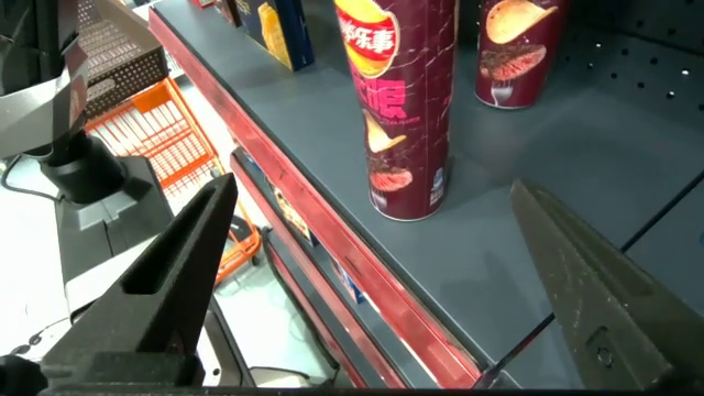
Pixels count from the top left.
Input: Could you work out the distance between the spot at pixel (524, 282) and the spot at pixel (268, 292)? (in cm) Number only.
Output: 133.3
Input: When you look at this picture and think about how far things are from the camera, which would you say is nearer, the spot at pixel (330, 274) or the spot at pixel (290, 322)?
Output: spot at pixel (330, 274)
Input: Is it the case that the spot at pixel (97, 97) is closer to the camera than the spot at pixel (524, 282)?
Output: no
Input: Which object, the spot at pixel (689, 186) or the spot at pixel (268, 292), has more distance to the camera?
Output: spot at pixel (268, 292)
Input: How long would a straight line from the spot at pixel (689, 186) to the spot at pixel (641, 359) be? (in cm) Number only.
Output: 32.0
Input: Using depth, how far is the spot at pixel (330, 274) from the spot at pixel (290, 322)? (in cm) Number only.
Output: 75.0
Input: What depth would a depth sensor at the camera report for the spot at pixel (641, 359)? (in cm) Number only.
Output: 6.6
